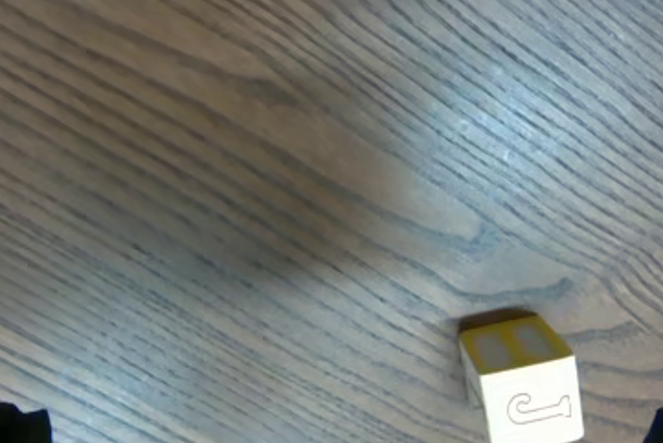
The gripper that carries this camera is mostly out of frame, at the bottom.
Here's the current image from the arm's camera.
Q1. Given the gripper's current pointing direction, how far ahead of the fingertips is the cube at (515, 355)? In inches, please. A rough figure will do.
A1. 3 inches.

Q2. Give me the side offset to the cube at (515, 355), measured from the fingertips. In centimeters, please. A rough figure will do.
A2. Right by 6 centimeters.

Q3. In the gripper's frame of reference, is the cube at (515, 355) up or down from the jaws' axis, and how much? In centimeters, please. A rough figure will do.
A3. Down by 5 centimeters.

